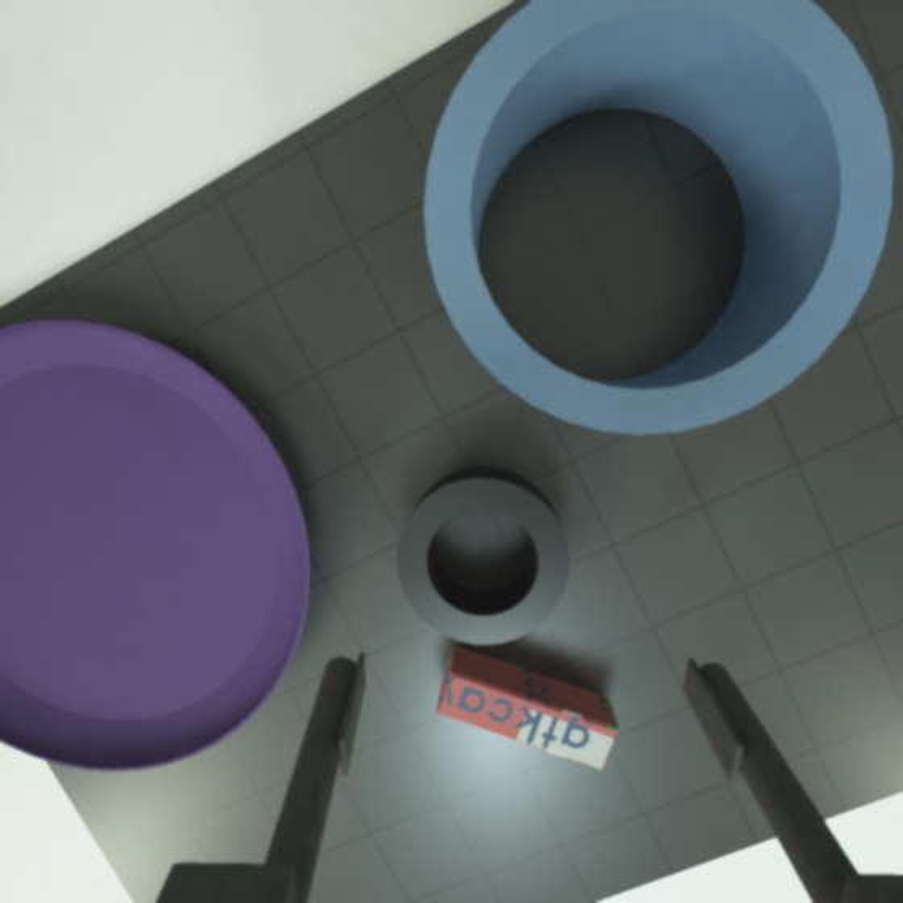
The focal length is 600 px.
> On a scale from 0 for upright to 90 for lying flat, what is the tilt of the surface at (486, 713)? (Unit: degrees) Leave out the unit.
90
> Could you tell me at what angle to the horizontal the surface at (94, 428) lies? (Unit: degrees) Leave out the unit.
0
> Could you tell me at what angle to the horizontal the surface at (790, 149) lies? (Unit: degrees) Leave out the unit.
90
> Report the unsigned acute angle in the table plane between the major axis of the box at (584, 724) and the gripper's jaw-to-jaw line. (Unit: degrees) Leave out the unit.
17
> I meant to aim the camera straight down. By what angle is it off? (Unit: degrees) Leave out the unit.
10
